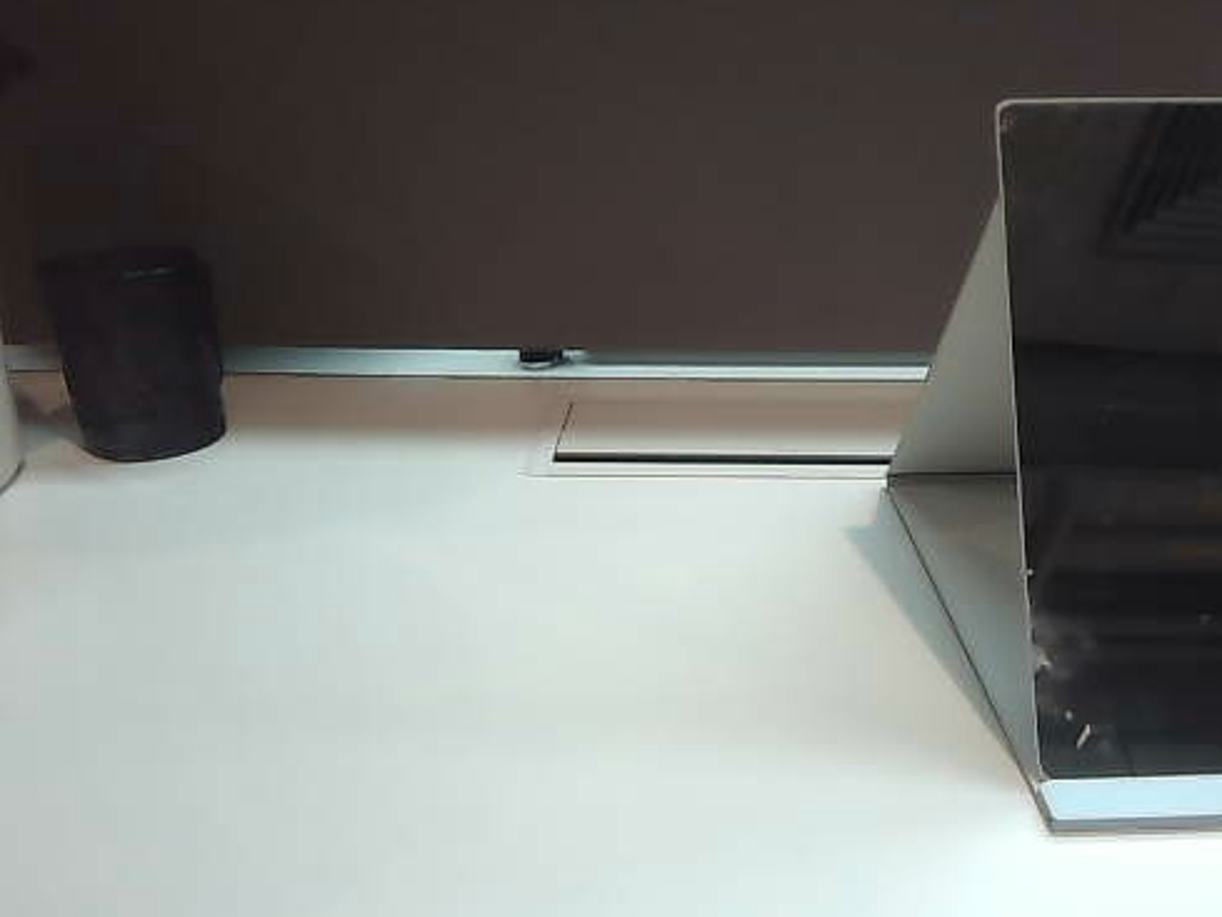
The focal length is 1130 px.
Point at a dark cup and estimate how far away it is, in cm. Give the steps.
Location: (136, 348)
Opposite edges: (120, 248), (151, 461)
Size in the image = √((151 - 120)² + (461 - 248)²) = 215 px
True size ≈ 10.9 cm
Depth = focal length · true size / size in the image = 1130 · 10.9 / 215 = 57.3 cm
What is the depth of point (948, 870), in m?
0.332
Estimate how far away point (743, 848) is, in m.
0.340
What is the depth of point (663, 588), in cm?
48.1
